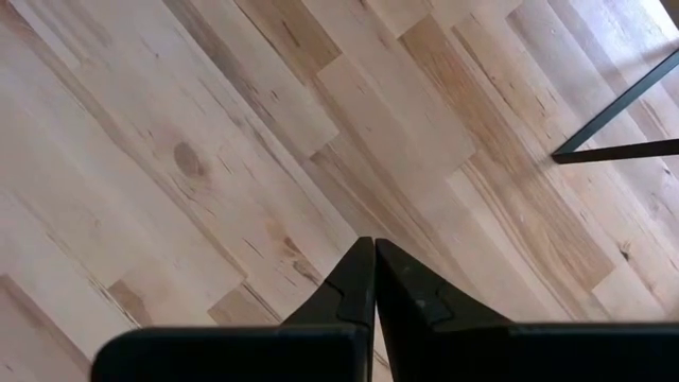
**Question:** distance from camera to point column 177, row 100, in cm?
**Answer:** 27.5

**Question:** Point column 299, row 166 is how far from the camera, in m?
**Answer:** 0.287

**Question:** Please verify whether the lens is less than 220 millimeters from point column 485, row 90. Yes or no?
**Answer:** No

